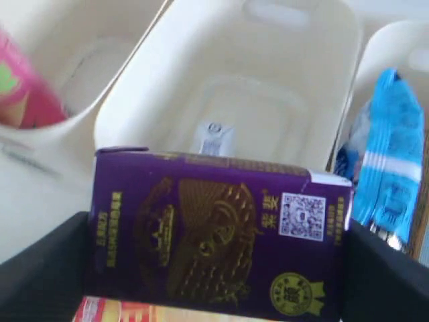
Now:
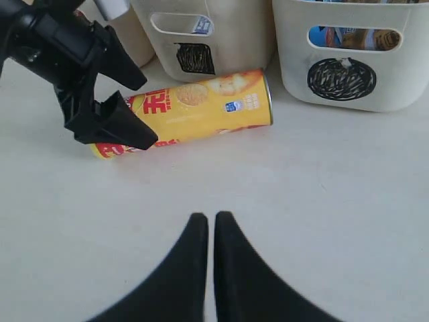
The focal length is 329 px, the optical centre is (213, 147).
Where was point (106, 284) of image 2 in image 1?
out of view
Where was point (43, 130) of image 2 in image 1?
out of view
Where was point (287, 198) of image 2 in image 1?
out of view
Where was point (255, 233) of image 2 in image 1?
out of view
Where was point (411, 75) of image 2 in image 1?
out of view
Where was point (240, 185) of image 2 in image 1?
out of view
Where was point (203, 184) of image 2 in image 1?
out of view
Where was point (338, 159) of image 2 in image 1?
out of view
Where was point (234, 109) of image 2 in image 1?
out of view
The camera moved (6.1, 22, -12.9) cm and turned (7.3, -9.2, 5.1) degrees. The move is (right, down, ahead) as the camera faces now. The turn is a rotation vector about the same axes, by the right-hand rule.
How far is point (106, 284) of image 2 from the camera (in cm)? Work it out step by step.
In image 1: out of view, so can't triangulate
Depth by eye: about 33.1 cm
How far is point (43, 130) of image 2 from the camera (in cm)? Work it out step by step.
In image 1: out of view, so can't triangulate
Depth by eye: about 48.9 cm
